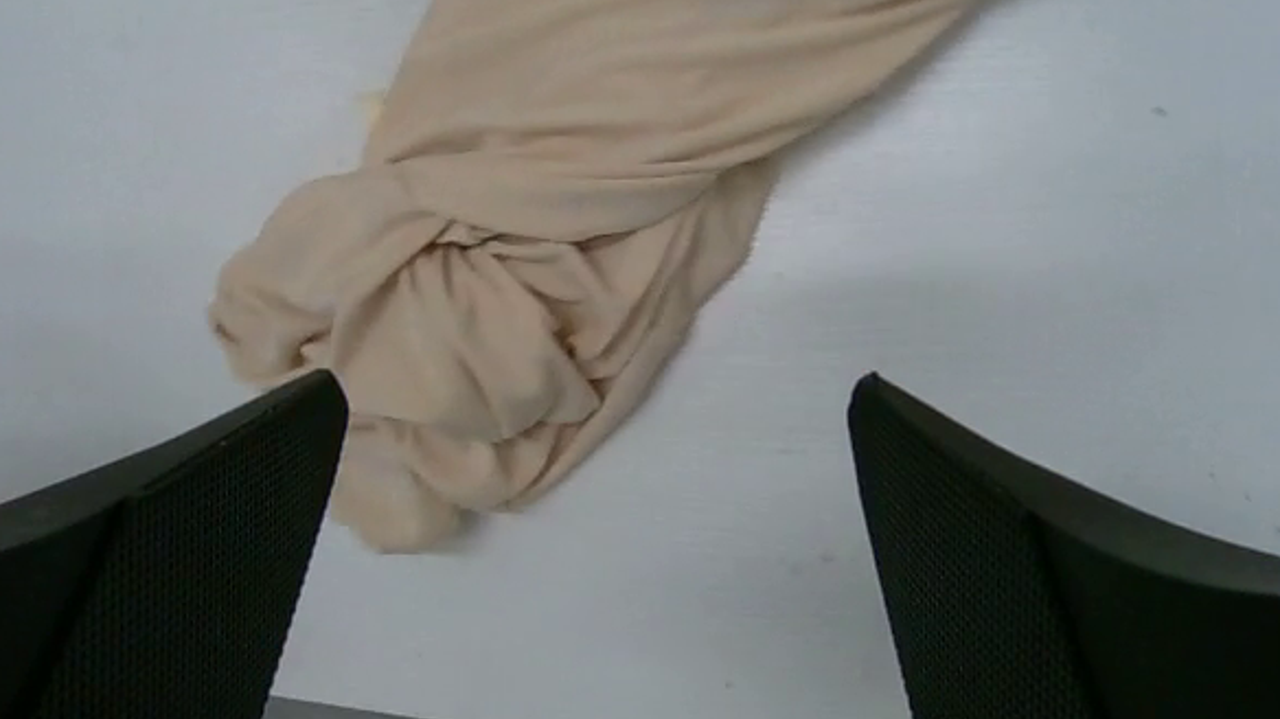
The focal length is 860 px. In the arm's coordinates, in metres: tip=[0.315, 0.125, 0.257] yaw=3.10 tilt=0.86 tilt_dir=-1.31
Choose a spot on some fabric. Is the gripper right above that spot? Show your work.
Fabric: at (621, 51)
Spot straight below the gripper: (798, 293)
Offset right in the image: about -0.075 m
Offset up in the image: about 0.106 m
Image right, in the arm's axes = (cos(yaw), sin(yaw)) = (cos(3.10), sin(3.10)) = (-0.999, 0.042)
Image up, in the arm's axes = (-sin(yaw), cos(yaw)) = (-0.042, -0.999)
Move = offset right * image right + offset up * image up = -0.075 * (-0.999, 0.042) + 0.106 * (-0.042, -0.999) = (0.070, -0.109) m
New position = tip + move = (0.315, 0.125) + (0.070, -0.109) = (0.385, 0.016) m
Distance to move = sqrt(0.070^2 + (-0.109)^2) = 0.130 m
Lined up (within 0.02 m)? 0.130 >= 0.02, so no
